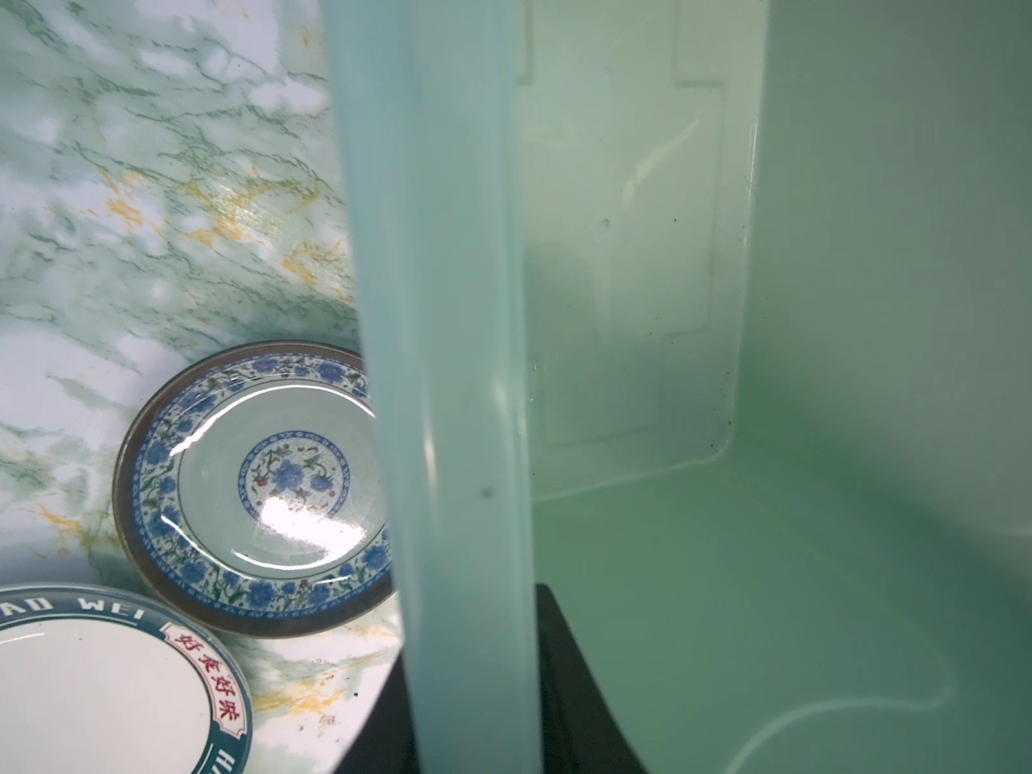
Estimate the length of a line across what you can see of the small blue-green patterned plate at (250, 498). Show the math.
Real span ≈ 15.2 cm
Edge pixels: (230, 350), (266, 635)
Apparent span = √((266 - 230)² + (635 - 350)²) = 287 px
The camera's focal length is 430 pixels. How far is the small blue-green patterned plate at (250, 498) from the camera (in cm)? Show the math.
Distance = focal length × real span / apparent span = 430 × 15.2 / 287 = 22.8 cm
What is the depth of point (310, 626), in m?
0.246
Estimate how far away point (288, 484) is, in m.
0.230
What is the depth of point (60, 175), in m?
0.176
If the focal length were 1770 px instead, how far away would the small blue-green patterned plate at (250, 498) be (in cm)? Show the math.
Distance = focal length × real span / apparent span = 1770 × 15.2 / 287 = 93.7 cm
